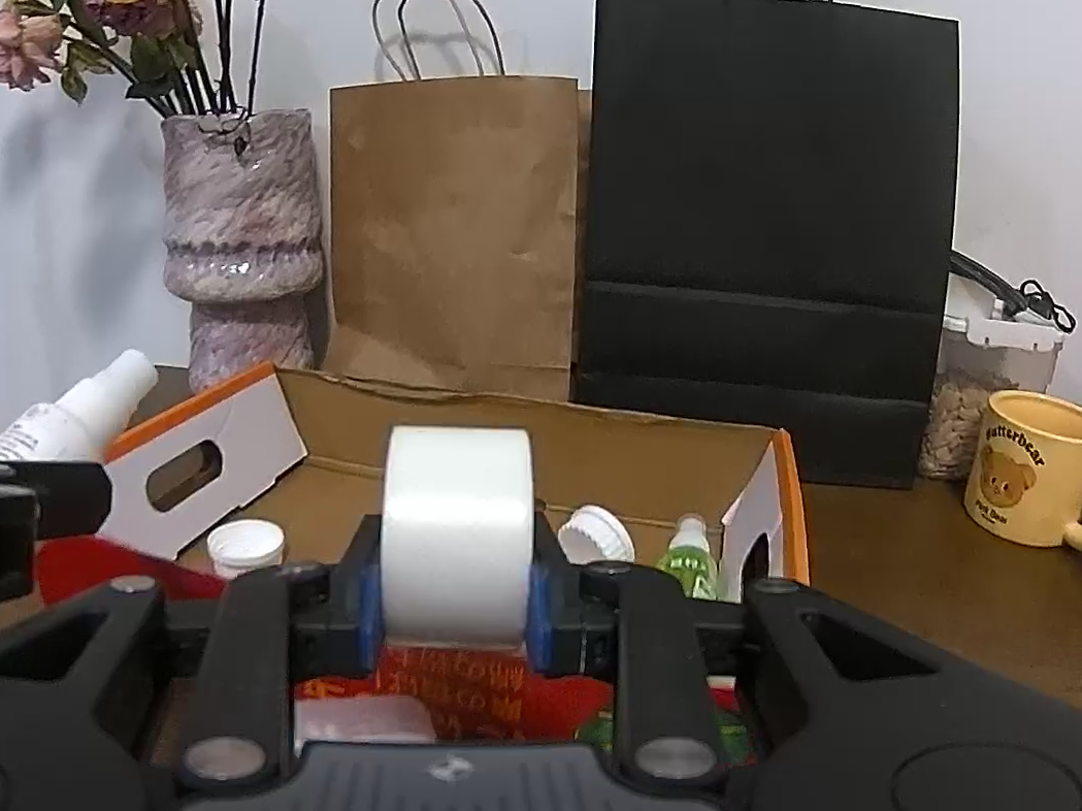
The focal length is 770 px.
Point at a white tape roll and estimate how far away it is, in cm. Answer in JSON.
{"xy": [454, 554], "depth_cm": 11.5}
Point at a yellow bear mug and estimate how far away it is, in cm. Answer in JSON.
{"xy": [1039, 456], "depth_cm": 36.9}
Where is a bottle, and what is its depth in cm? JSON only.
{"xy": [70, 428], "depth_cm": 18.4}
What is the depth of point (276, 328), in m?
0.607
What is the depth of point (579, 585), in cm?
10.4
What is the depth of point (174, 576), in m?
0.266
